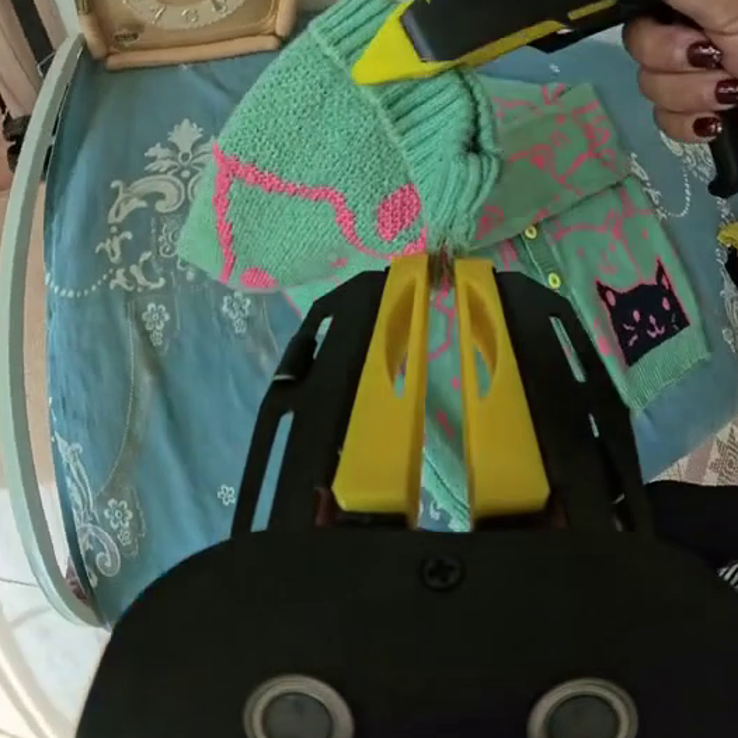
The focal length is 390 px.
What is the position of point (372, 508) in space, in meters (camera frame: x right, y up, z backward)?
(0.000, -0.025, -0.070)

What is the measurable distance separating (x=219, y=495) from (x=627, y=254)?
774 millimetres

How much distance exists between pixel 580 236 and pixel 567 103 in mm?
302

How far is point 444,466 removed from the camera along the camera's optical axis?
51.1 cm

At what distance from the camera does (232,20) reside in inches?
19.52

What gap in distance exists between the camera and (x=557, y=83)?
2.060ft

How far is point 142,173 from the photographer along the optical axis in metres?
0.518

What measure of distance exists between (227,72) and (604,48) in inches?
37.08

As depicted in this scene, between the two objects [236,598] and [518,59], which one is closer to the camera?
[236,598]

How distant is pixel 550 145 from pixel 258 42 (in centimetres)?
57.3

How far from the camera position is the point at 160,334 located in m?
0.513

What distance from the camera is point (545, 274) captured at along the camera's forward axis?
560 millimetres

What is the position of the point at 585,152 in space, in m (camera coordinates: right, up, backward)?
(0.403, 0.395, -0.582)

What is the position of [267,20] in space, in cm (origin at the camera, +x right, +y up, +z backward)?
(-21.5, 59.1, -50.9)

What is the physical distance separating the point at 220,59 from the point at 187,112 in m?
0.132

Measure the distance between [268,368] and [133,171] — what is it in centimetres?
37.7

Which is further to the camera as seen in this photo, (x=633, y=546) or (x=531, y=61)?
(x=531, y=61)

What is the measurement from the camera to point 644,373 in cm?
58.4

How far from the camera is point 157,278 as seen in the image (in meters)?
0.516

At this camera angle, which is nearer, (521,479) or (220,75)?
(521,479)

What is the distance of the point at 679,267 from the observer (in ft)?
1.997
